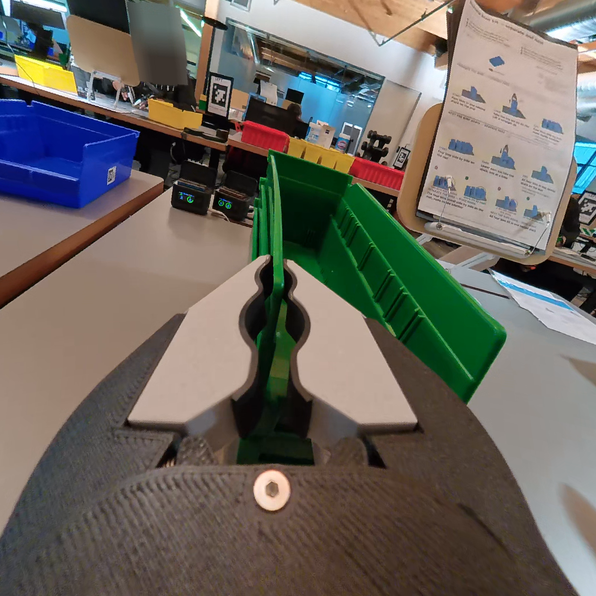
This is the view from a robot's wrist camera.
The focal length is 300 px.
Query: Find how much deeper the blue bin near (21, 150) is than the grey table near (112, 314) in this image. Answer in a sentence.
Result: The blue bin near (21, 150) sits 24.5 centimeters further back.
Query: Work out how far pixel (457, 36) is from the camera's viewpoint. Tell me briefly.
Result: Roughly 56.6 centimeters.
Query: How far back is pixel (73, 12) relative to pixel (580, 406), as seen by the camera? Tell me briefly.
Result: Around 85.8 centimeters deeper.
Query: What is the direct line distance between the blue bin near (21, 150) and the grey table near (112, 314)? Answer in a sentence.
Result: I get 53.0 centimeters.
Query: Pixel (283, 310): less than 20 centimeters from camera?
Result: No.
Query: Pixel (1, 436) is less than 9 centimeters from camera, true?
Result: No.
